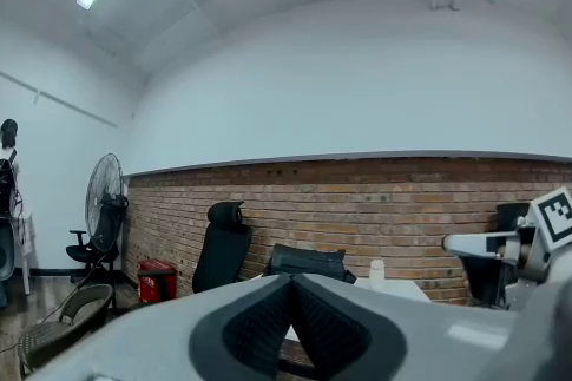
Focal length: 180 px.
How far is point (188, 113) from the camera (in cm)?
145.3
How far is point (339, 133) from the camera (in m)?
0.928
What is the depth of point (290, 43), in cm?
117.4
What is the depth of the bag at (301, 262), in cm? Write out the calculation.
Actual size ≈ 28.7 cm
Opposite edges: (270, 259), (343, 266)
Size in pixels = √((343 - 270)² + (266 - 259)²) = 73 px
Depth = focal length × actual size / size in pixels = 180 × 28.7 / 73 = 70.8 cm
